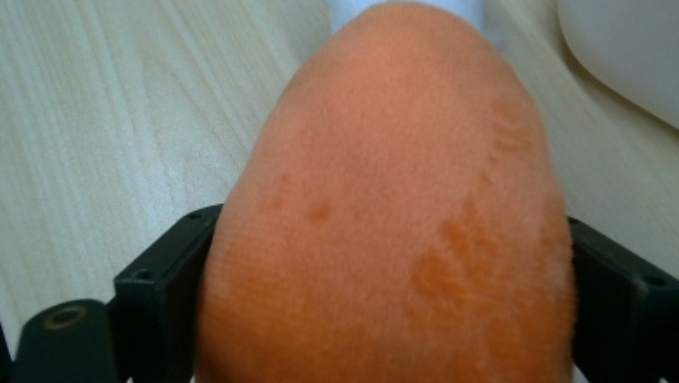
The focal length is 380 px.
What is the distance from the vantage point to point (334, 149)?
0.211ft

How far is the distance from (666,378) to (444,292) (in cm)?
4.2

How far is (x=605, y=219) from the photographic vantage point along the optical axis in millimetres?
109

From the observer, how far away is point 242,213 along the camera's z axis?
67 millimetres

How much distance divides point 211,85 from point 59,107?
0.170ft

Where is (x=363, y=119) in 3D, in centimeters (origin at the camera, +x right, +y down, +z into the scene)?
(0.4, -1.2, 6.5)

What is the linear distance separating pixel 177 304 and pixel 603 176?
11.9 centimetres

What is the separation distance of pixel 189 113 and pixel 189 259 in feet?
0.222

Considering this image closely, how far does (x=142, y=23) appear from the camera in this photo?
0.130 metres

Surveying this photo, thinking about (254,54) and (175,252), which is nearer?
(175,252)

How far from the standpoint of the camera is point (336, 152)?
64 millimetres

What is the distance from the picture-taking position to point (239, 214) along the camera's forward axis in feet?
0.222

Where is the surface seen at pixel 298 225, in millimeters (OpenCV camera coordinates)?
(-7, 6, 62)

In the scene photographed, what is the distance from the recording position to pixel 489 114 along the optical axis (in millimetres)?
67

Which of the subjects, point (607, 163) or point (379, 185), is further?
point (607, 163)

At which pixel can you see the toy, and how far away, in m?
[396,163], 0.062 m

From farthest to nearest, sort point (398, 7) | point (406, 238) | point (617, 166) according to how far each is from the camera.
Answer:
point (617, 166), point (398, 7), point (406, 238)

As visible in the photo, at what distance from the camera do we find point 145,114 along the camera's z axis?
122 millimetres
